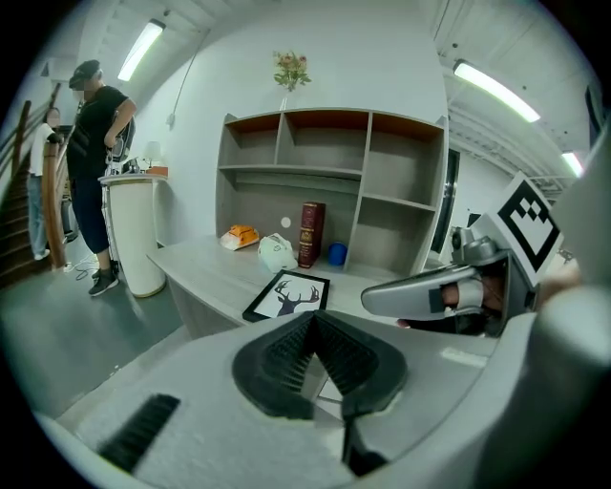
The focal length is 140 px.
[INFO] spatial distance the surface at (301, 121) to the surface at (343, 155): 22 cm
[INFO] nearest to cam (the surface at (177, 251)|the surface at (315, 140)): The surface at (177, 251)
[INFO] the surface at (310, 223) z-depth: 44 cm
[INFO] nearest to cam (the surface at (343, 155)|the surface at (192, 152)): The surface at (343, 155)
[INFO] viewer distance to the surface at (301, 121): 47 cm
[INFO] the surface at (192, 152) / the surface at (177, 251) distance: 80 cm
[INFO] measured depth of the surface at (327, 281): 40 cm
